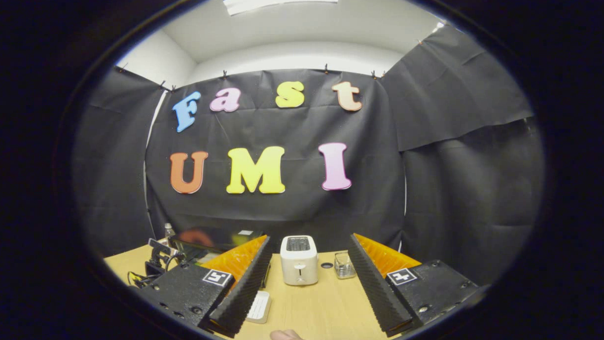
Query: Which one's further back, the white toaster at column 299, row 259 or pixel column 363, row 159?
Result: Pixel column 363, row 159 is more distant.
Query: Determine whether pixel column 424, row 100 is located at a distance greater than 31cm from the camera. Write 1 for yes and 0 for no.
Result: 1
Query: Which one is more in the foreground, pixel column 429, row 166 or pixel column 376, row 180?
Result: Pixel column 429, row 166 is in front.
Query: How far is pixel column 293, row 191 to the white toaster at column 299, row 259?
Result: Just about 49.5cm.
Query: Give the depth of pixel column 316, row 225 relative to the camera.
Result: Somewhere near 84.9cm.
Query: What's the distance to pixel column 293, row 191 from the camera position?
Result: 88.4cm or so.
